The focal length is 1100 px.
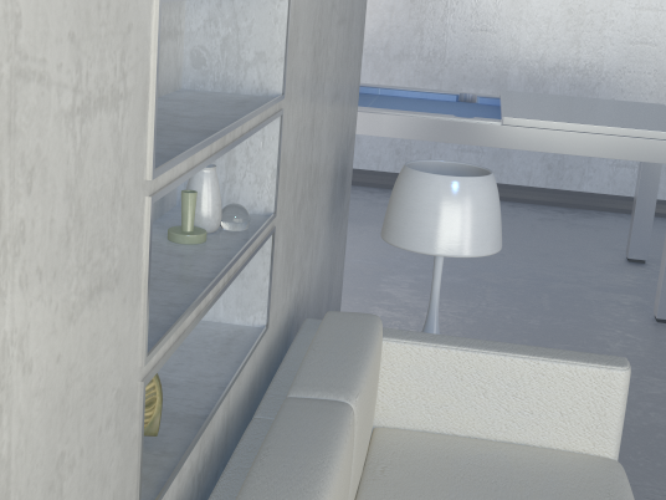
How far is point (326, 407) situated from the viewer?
6.86 ft

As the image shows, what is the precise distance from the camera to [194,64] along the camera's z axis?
228 cm

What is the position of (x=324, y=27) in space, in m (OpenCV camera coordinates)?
(-0.02, -0.56, 2.77)

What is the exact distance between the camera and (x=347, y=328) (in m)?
2.54

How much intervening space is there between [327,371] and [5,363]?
1317 mm

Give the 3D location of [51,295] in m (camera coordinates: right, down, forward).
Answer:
(-0.28, 0.05, 1.09)

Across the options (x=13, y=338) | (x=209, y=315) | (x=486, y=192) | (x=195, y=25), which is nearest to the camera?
(x=13, y=338)

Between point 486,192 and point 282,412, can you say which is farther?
point 486,192

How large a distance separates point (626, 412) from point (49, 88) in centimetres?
329

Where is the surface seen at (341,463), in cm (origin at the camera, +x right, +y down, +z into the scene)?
(1, 36, 190)

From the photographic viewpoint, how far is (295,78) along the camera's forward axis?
7.90ft

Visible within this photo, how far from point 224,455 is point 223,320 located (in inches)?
15.7

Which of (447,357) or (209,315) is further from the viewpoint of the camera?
(447,357)

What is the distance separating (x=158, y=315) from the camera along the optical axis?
1.65 m

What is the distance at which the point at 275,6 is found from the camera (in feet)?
7.31

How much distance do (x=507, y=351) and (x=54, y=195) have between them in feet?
5.85

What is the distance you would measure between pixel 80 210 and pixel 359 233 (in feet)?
16.6

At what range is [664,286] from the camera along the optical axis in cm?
498

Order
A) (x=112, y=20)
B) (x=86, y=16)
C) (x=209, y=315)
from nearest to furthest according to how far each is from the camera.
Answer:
(x=86, y=16) < (x=112, y=20) < (x=209, y=315)

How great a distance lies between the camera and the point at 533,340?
464 cm

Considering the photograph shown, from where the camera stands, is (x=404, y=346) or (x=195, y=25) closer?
(x=195, y=25)

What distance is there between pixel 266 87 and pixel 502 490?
101cm

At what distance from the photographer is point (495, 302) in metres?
5.11
